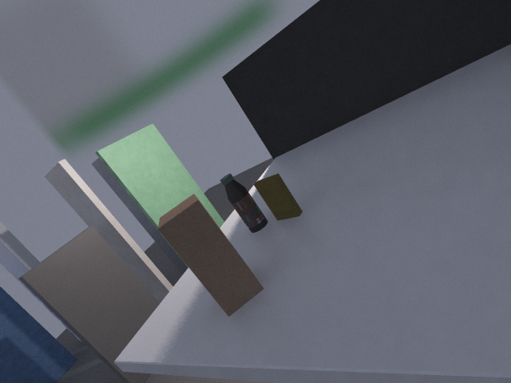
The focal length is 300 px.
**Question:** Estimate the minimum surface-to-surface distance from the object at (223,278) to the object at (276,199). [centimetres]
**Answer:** 16

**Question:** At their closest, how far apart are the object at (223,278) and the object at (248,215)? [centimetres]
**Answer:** 15

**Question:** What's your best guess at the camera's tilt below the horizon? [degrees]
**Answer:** 15

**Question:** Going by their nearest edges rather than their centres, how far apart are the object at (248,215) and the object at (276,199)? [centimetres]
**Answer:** 3

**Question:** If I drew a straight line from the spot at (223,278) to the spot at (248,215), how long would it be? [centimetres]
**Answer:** 24

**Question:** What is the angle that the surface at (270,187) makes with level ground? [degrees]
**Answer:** 90

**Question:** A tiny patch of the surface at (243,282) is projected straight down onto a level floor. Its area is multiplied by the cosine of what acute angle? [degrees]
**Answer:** 90

